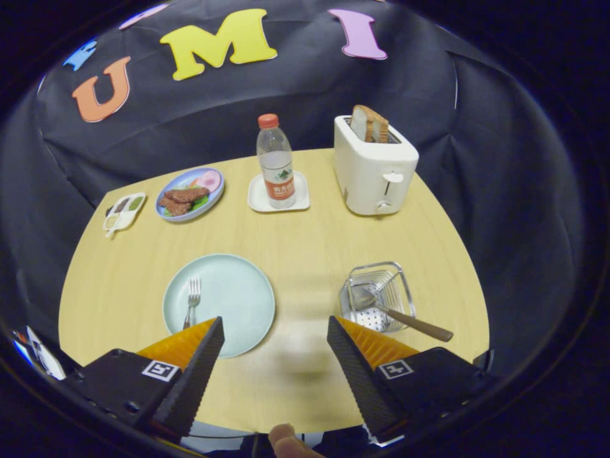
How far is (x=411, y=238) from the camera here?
0.383 m

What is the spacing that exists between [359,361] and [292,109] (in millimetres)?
717

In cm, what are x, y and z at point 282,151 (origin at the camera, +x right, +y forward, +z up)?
(-3.4, 31.9, 15.0)

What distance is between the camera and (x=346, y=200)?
42.8 centimetres

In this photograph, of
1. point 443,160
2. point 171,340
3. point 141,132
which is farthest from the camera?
point 443,160

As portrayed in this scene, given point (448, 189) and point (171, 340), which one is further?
point (448, 189)

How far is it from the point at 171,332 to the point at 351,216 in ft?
1.408

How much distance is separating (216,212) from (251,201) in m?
0.092

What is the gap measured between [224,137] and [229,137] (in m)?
0.016

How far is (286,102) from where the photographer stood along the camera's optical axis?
0.538m

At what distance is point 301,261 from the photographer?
1.196 ft

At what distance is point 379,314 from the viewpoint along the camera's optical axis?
0.289 m

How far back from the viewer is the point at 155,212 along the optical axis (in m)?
0.462

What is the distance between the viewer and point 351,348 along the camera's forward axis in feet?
0.314

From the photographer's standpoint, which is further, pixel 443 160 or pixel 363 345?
pixel 443 160

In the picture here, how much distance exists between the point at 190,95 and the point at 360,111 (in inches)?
21.13

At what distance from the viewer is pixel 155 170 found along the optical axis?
2.084ft

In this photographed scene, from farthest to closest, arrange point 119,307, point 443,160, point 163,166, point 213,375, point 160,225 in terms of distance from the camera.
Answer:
point 443,160 > point 163,166 > point 160,225 > point 119,307 > point 213,375

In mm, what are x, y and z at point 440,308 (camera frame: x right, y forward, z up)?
(253, 283, -159)

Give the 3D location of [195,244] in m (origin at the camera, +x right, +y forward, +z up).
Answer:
(-0.233, 0.392, -0.038)

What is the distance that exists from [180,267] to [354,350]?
1.267 ft

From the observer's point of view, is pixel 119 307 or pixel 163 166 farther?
pixel 163 166

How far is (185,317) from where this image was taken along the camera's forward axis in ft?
0.886
